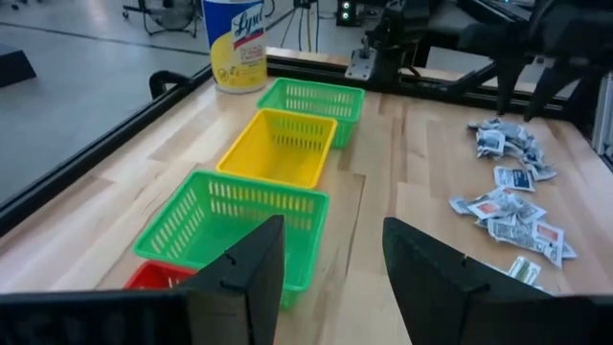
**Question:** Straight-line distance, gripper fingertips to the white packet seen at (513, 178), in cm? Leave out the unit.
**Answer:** 43.1

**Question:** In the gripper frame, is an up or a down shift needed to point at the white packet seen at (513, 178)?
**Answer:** down

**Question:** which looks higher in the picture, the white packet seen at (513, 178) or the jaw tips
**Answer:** the white packet seen at (513, 178)

